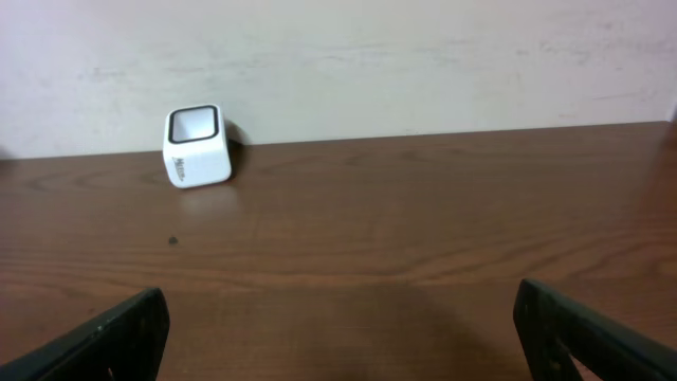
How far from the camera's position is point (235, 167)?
541 millimetres

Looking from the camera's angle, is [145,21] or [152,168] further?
[152,168]

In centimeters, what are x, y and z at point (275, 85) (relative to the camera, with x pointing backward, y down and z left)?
(-55.0, -16.7, 9.6)

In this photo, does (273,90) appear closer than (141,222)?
No

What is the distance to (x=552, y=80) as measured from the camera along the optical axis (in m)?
0.531

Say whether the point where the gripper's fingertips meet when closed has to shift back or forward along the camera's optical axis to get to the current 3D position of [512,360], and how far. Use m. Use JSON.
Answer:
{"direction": "forward", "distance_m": 0.146}

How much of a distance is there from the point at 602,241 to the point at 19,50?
0.831 metres

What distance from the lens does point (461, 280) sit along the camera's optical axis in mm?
307

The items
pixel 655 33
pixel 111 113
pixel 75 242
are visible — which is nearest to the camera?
pixel 75 242

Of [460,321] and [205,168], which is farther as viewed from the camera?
[205,168]

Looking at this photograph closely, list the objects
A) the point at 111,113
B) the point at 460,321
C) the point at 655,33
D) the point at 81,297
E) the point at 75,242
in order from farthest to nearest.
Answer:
the point at 111,113 > the point at 655,33 > the point at 75,242 > the point at 81,297 > the point at 460,321

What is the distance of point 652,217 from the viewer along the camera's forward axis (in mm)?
361

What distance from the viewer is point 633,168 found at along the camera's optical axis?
17.59 inches

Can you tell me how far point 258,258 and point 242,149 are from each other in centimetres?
29.2

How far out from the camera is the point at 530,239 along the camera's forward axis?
347mm

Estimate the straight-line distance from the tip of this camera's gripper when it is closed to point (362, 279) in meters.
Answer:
0.231

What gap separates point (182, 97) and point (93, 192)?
0.198 meters

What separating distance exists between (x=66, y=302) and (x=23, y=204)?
0.273 m

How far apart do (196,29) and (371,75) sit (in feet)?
0.897

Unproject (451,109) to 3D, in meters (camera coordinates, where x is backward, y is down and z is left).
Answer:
(-0.562, -0.130, -0.190)

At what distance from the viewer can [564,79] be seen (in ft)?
1.738

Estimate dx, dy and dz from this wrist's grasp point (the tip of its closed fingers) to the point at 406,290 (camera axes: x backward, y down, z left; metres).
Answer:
(-0.209, 0.055, -0.063)

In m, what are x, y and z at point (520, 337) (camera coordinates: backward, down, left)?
(-0.096, 0.042, -0.052)

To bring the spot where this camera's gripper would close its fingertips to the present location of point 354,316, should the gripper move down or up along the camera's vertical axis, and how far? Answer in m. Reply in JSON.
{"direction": "down", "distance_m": 0.071}

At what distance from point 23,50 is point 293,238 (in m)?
0.544

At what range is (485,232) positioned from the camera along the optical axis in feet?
1.185

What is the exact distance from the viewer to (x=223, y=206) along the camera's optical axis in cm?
44.7
